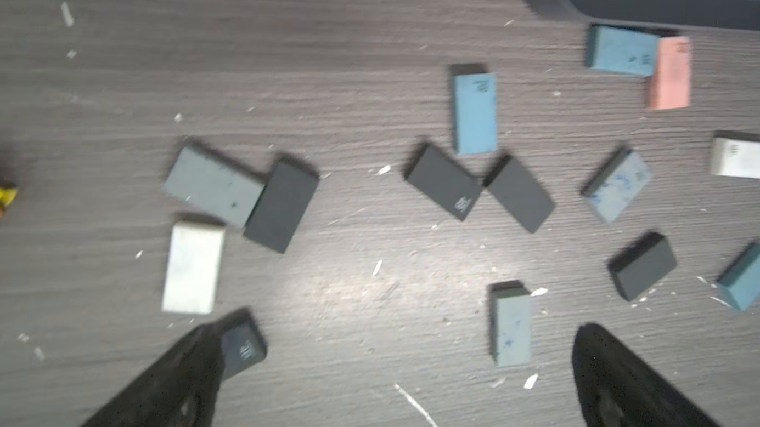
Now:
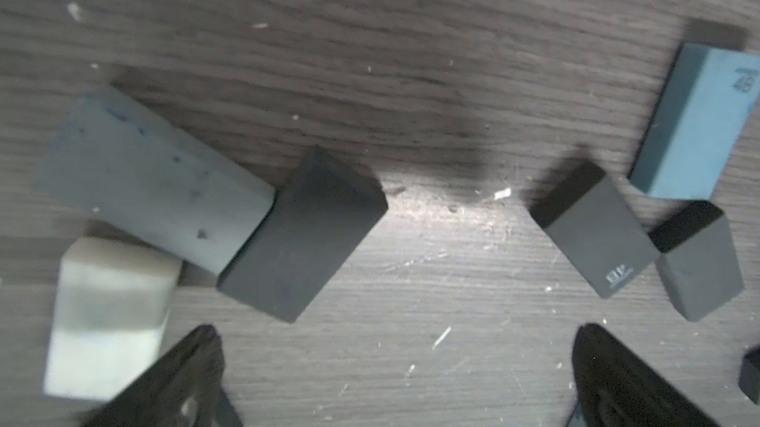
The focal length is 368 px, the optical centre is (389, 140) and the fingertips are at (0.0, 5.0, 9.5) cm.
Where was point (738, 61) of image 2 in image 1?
[474, 78]
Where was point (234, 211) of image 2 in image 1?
[246, 192]
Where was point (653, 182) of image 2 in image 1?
[459, 148]
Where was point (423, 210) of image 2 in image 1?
[343, 185]
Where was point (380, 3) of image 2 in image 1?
[300, 89]
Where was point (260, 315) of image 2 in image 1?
[266, 250]
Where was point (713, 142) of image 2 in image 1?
[482, 120]
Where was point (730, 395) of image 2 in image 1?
[616, 304]
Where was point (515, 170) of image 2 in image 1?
[388, 155]
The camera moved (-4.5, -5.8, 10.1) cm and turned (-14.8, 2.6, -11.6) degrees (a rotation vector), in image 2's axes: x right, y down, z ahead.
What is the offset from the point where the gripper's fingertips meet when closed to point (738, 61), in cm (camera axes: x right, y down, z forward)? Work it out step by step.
In image 1: (474, 78)
Lens distortion: small
With the camera's turn undone = (474, 78) rotated by (14.8, -2.6, 11.6) degrees = (484, -6)
Disparity in x = 484 - 738 = -254 px
Pixels from centre = 484 - 389 = 95 px
Depth = (focal length * move right - pixels from centre * move ahead) / disparity = (368 * (-4.5) - 95 * 10.1) / (-254) = (-1656 - 959.5) / (-254) = -2615.5 / (-254) = 10.3 cm
Right of the camera = (x - centre x) * depth / focal length = (738 - 389) * 10.3 / 368 = 9.8 cm
Down from the camera = (y - centre y) * depth / focal length = (61 - 140) * 10.3 / 368 = -2.2 cm
From the fingertips = (right, down, depth) - fingertips = (9.8, -2.2, 10.3) - (0.0, 5.0, 9.5) = (9.8, -7.2, 0.8) cm
Between the fingers? no
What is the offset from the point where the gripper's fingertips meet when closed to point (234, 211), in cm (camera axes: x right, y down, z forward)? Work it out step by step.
In image 1: (246, 192)
Lens distortion: small
With the camera's turn undone = (246, 192) rotated by (14.8, -2.6, 11.6) degrees = (227, 65)
Disparity in y = 65 - 211 = -146 px
Pixels from centre = 65 - 140 = -75 px
Depth = (focal length * move down - pixels from centre * move ahead) / disparity = (368 * (-5.8) - (-75) * 10.1) / (-146) = (-2134.4 - (-757.5)) / (-146) = -1376.9 / (-146) = 9.4 cm
Right of the camera = (x - centre x) * depth / focal length = (234 - 389) * 9.4 / 368 = -4.0 cm
Down from the camera = (y - centre y) * depth / focal length = (211 - 140) * 9.4 / 368 = 1.8 cm
From the fingertips = (right, down, depth) - fingertips = (-4.0, 1.8, 9.4) - (0.0, 5.0, 9.5) = (-4.0, -3.2, -0.1) cm
Between the fingers? no
